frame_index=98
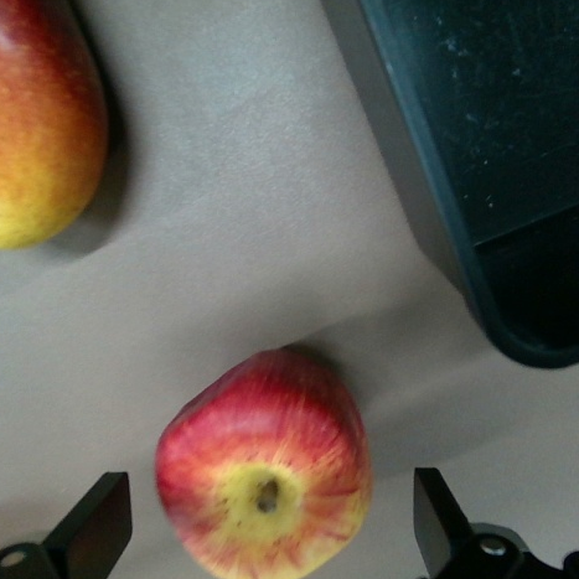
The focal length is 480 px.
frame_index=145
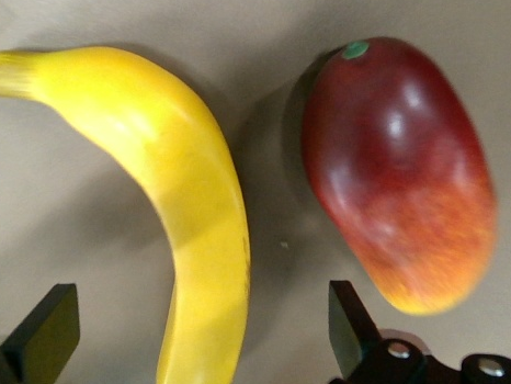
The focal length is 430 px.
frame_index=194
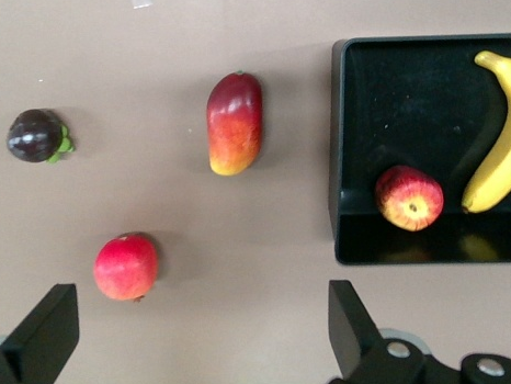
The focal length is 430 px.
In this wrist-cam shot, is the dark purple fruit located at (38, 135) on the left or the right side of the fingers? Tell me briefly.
My answer: left.

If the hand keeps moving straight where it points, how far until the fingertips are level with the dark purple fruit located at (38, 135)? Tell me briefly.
About 0.322 m along the axis.

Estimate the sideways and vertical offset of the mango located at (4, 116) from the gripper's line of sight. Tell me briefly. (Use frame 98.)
About 0.075 m left and 0.117 m up.

